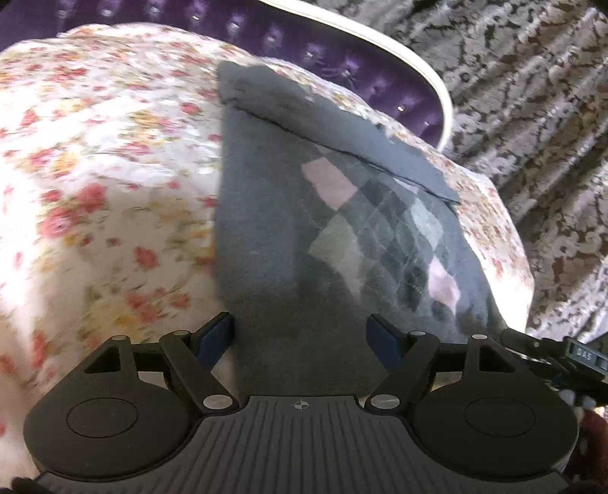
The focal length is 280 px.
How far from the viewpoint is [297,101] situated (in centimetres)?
35.1

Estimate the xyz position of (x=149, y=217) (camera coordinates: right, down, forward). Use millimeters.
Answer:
(-92, -22, 154)

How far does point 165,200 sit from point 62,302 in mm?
94

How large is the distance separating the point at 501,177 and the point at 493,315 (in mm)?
750

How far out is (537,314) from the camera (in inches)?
22.33

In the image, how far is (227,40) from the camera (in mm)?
465

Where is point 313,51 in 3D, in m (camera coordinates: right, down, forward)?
(0.029, -0.442, 0.508)

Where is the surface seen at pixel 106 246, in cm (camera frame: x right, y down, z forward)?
(-10.6, -0.4, 12.9)

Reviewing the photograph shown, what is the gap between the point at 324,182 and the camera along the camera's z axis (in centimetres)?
25.7

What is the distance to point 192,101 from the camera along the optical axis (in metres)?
0.250

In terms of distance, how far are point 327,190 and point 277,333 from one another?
0.150 m

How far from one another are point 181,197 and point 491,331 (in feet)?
1.026

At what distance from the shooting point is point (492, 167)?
0.747 meters

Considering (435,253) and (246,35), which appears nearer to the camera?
(435,253)

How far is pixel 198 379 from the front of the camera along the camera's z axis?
0.068 meters

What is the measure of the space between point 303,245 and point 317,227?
0.086 feet

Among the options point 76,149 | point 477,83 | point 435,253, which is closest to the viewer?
point 76,149

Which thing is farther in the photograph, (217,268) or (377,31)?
(377,31)

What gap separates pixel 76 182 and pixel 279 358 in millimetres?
170

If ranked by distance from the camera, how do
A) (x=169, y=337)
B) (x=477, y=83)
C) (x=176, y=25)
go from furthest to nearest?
1. (x=477, y=83)
2. (x=176, y=25)
3. (x=169, y=337)

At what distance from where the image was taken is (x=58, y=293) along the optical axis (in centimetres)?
10.1

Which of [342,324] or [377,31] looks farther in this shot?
[377,31]

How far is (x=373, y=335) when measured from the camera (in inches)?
4.81
